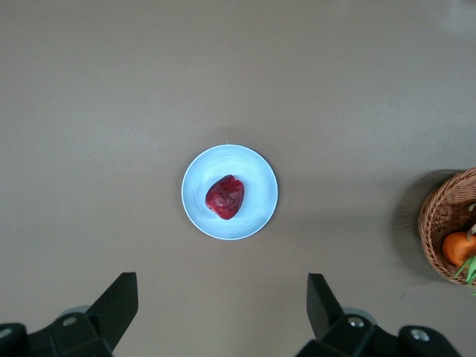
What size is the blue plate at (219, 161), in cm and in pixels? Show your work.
Actual size: about 19.9 cm
Opposite edges: (181, 192), (277, 192)
Size in pixels = 277 - 181 = 96 px
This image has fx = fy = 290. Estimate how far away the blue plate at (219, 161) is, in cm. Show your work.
Depth = focal length * actual size / size in pixels = 290 * 19.9 / 96 = 60.1 cm
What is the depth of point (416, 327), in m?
0.10
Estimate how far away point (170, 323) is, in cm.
65.0
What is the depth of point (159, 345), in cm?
65.6
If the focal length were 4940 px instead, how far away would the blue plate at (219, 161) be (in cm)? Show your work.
Depth = focal length * actual size / size in pixels = 4940 * 19.9 / 96 = 1024.0 cm
